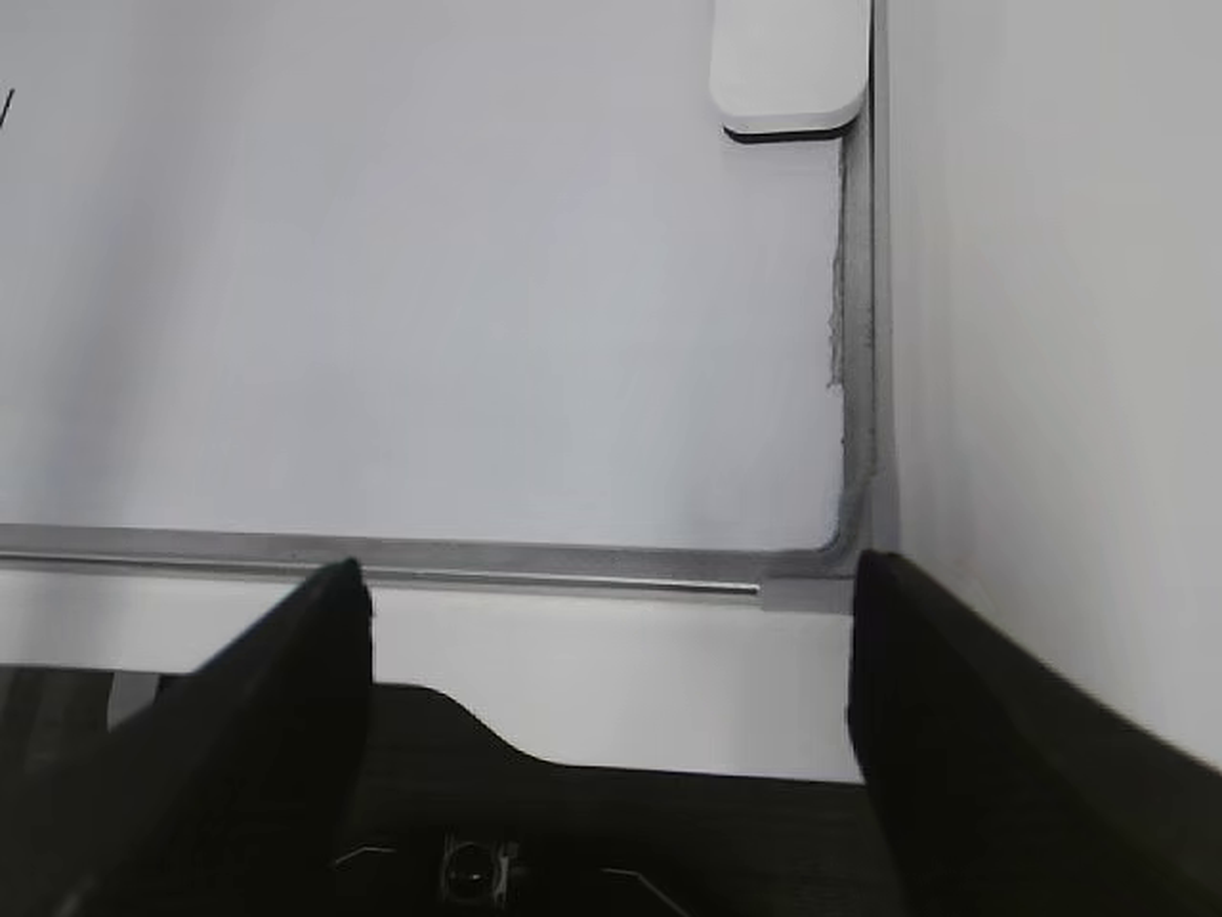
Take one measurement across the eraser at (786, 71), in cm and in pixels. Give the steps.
Actual span ≈ 6.2 cm
Edges: (711, 71), (869, 71)
Span in pixels = 869 − 711 = 158 px
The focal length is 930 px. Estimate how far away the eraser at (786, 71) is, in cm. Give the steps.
Depth = focal length × actual span ÷ span in pixels = 930 × 6.2 ÷ 158 = 36.5 cm
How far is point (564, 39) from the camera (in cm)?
43.1
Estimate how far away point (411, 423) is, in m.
0.39
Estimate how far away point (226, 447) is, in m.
0.40
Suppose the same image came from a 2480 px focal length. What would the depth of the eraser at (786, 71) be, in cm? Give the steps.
Depth = focal length × actual span ÷ span in pixels = 2480 × 6.2 ÷ 158 = 97.3 cm
